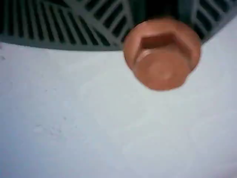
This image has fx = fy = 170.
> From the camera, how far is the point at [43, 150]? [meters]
0.202m
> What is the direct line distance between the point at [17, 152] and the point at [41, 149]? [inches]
1.0in
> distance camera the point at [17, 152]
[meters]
0.195m
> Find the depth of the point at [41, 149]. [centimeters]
20.2cm
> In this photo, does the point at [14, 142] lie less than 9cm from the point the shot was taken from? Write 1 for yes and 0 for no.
0
